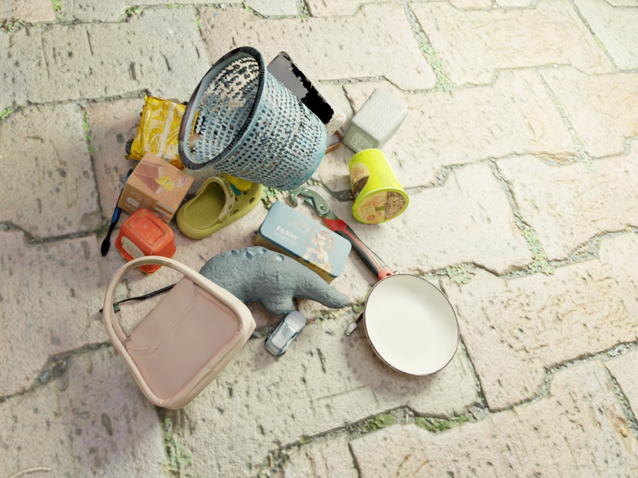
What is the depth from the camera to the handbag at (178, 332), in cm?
95.0
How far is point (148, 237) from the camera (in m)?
0.998
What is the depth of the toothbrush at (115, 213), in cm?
108.8
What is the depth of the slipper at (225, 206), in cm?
111.9
